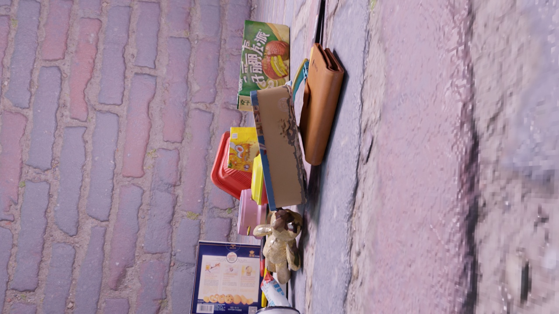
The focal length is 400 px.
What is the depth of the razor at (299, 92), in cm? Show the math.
Opposite edges: (307, 58), (296, 124)
Actual span parallel to the image plane ≈ 12.0 cm
Apparent span = √((307 − 296)² + (124 − 58)²) = 67 px
Depth = focal length × actual span ÷ apparent span = 400 × 12.0 ÷ 67 = 71.6 cm
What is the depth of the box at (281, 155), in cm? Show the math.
Opposite edges: (270, 87), (290, 206)
Actual span parallel to the image plane ≈ 17.1 cm
Apparent span = √((290 − 270)² + (206 − 87)²) = 121 px
Depth = focal length × actual span ÷ apparent span = 400 × 17.1 ÷ 121 = 56.5 cm
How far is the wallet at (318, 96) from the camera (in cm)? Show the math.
Opposite edges: (328, 48), (308, 163)
Actual span parallel to the image plane ≈ 15.5 cm
Apparent span = √((328 − 308)² + (163 − 48)²) = 117 px
Depth = focal length × actual span ÷ apparent span = 400 × 15.5 ÷ 117 = 53.0 cm
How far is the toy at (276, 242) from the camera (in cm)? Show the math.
Opposite edges: (283, 208), (281, 284)
Actual span parallel to the image plane ≈ 12.1 cm
Apparent span = √((283 − 281)² + (284 − 208)²) = 76 px
Depth = focal length × actual span ÷ apparent span = 400 × 12.1 ÷ 76 = 63.7 cm
